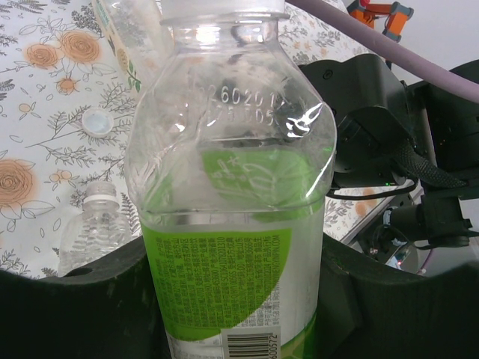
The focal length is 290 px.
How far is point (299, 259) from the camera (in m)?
0.08
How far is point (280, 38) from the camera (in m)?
0.53
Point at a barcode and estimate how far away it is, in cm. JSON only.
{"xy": [255, 345], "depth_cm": 8.2}
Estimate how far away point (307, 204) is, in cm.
7.2
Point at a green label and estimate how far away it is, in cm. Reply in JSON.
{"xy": [215, 277], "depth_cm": 7.5}
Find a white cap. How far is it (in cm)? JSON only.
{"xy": [97, 120], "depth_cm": 31.2}
